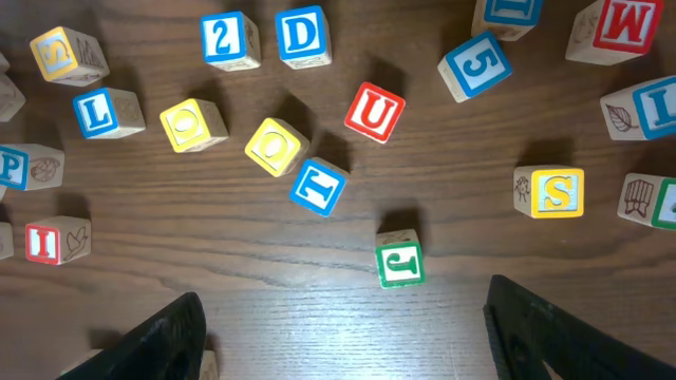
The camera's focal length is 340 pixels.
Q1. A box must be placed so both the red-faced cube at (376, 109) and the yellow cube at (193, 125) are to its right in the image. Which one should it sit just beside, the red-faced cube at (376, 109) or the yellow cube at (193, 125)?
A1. The yellow cube.

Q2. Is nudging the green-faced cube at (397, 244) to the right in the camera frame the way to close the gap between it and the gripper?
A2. No.

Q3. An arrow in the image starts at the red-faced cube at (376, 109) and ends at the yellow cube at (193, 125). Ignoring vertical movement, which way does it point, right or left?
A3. Left.

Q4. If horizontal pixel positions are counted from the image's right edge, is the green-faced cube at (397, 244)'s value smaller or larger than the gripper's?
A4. Smaller.

